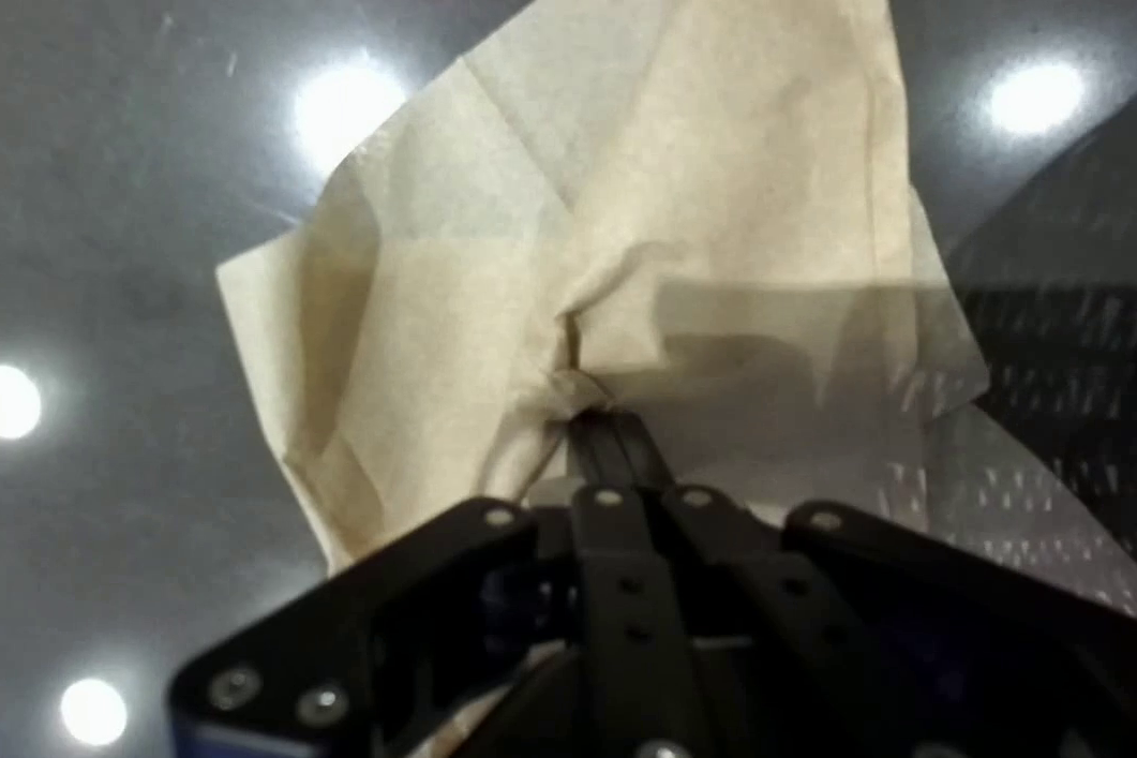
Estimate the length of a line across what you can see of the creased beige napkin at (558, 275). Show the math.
Real span ≈ 14.7 cm
Endpoints: (225, 299), (934, 249)
Span in the image = √((934 − 225)² + (299 − 249)²) = 711 px
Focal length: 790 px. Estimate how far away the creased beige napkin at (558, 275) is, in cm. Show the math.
Distance = focal length × real span ÷ span in the image = 790 × 14.7 ÷ 711 = 16.3 cm
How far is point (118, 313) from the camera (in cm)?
18.9
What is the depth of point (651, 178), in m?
0.16
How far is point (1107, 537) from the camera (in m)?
0.17
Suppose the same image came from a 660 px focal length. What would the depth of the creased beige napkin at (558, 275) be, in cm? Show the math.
Distance = focal length × real span ÷ span in the image = 660 × 14.7 ÷ 711 = 13.6 cm
